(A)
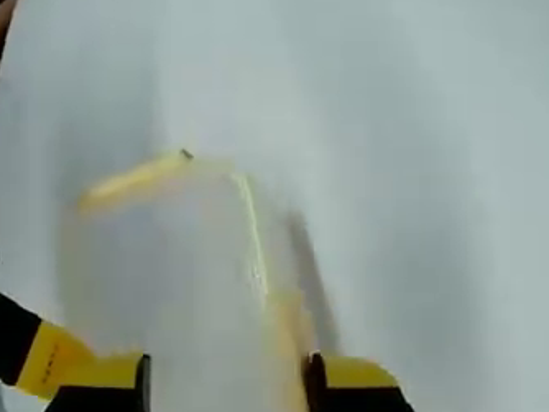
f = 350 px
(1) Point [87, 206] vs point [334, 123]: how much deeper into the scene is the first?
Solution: 42 mm
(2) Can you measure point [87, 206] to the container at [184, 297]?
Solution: 109 mm
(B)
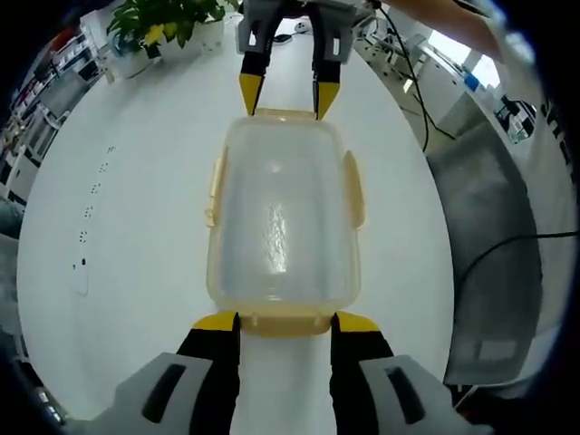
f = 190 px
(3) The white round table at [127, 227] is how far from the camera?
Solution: 189 mm
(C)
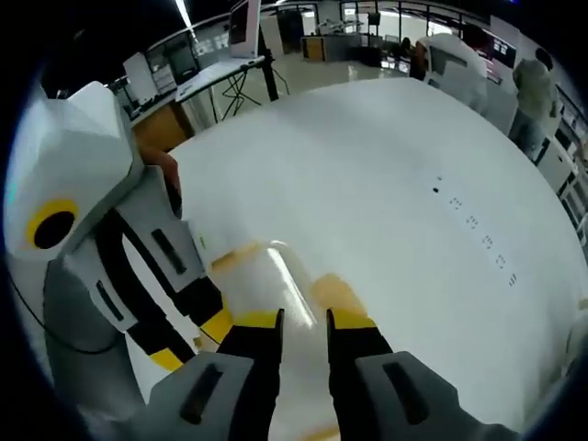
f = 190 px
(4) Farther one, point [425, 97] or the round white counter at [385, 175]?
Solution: Point [425, 97]
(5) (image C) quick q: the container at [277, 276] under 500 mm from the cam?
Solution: Yes
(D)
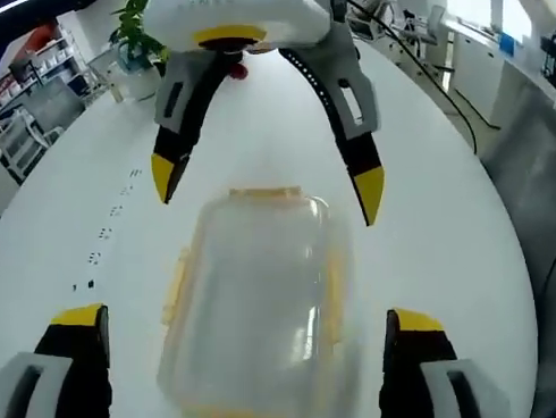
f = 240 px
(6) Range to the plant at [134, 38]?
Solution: 401 mm
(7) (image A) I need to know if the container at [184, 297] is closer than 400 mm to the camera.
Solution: Yes
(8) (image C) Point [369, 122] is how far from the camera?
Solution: 381 mm
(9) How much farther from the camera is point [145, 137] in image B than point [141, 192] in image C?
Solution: 167 mm
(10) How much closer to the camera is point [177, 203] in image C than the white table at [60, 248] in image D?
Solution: 192 mm
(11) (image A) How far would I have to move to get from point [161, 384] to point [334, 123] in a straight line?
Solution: 191 mm
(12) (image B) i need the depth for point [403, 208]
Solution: 240 mm
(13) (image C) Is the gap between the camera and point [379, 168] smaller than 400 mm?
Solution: Yes
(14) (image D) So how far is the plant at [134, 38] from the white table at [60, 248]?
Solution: 512 mm
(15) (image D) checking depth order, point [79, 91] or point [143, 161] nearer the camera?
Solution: Point [143, 161]
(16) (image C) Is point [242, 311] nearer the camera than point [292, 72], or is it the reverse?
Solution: Point [242, 311]
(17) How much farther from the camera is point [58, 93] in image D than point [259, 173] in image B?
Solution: 1039 mm
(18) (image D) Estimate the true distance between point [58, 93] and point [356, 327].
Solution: 2503 mm
